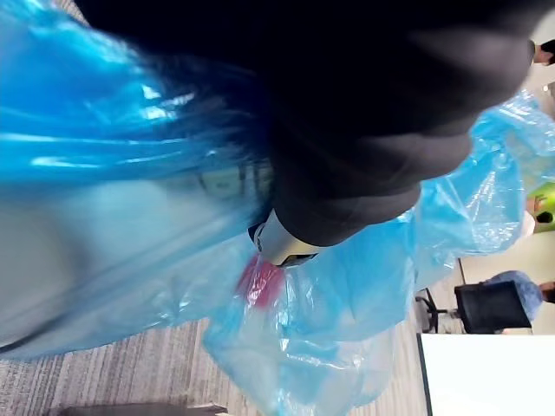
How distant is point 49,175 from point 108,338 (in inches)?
8.81

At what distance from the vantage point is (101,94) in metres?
0.086

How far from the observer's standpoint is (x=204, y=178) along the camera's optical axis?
0.122 metres

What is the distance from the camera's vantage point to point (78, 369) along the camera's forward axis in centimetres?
50.1

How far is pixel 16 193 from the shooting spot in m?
0.099

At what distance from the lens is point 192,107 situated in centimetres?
9.1

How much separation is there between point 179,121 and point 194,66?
21 millimetres

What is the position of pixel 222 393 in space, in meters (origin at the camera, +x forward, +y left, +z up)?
(0.657, 0.155, -0.442)

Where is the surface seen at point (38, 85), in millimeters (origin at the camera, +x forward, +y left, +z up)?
(95, 89, 47)

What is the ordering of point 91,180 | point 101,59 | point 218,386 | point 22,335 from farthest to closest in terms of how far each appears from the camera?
point 218,386, point 22,335, point 91,180, point 101,59

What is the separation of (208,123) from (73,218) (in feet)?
0.288

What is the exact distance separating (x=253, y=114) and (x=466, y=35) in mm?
66

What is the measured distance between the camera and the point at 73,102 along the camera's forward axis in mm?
90

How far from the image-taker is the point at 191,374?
62.4 centimetres

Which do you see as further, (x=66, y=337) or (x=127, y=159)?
(x=66, y=337)

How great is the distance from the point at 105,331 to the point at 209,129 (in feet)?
0.581

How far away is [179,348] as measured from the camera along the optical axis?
62.3 centimetres

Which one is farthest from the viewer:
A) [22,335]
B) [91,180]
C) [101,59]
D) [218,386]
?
[218,386]

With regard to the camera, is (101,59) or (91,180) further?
(91,180)

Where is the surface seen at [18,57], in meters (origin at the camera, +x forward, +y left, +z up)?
(0.077, 0.080, 0.047)

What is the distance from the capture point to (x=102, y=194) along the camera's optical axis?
0.401 ft

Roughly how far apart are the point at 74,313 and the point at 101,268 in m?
0.041

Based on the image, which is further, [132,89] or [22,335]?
[22,335]
